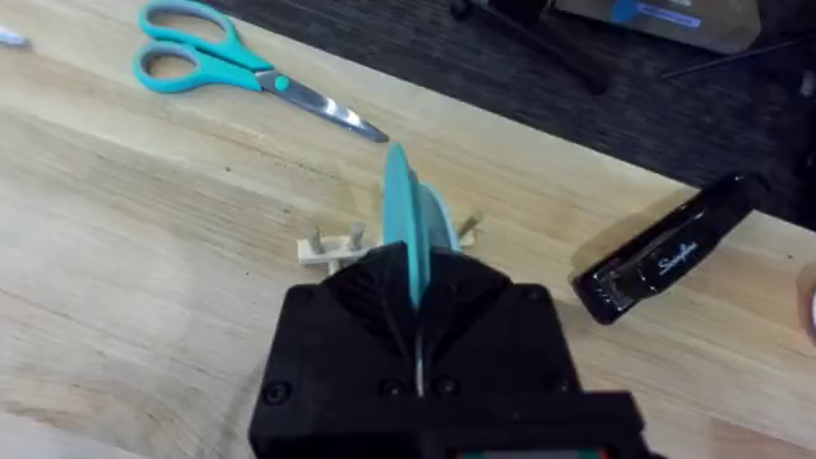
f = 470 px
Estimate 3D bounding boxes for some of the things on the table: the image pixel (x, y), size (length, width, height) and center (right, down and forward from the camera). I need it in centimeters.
- black stapler: [652, 262]; [16.9, 4.0, 6.3]; [20.6, 0.8, 34.6] cm

